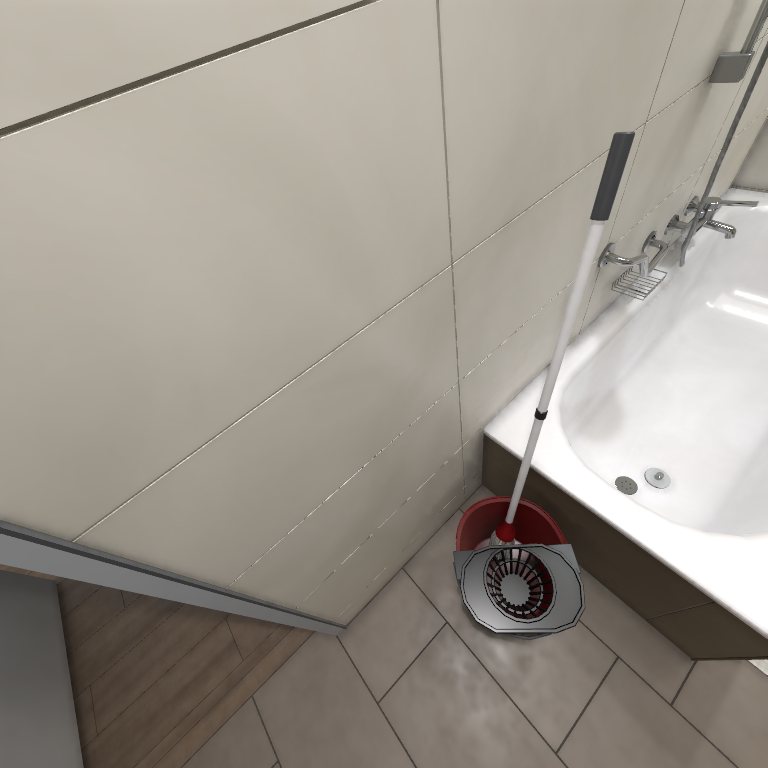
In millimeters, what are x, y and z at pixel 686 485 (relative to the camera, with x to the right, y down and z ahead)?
(1019, 342, 1157)

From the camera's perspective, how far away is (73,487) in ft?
1.120

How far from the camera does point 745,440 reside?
1197 mm

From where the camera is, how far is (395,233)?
441 mm

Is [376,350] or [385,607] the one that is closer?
[376,350]

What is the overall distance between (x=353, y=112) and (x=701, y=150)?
1.300 meters

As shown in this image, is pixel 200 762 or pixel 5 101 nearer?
pixel 5 101

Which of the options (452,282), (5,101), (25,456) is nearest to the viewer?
(5,101)

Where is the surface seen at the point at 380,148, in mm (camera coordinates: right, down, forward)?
(-4, -253, 369)

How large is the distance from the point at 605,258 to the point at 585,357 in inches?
12.47

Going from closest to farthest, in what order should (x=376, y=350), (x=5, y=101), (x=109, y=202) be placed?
(x=5, y=101) → (x=109, y=202) → (x=376, y=350)

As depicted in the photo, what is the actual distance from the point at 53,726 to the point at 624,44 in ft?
7.214

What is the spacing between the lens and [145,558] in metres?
0.447

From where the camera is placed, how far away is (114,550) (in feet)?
1.345

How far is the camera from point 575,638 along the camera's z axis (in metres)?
1.021

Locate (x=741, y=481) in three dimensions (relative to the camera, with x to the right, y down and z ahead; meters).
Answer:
(1.143, 0.312, 1.097)

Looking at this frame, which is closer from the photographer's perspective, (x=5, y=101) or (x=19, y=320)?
(x=5, y=101)

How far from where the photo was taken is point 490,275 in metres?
0.636

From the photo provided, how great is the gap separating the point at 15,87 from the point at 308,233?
0.700 feet

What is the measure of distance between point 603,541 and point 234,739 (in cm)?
122.8

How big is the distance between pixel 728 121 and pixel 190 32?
1.572 metres

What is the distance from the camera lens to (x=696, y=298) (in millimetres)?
1578

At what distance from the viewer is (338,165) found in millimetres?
349
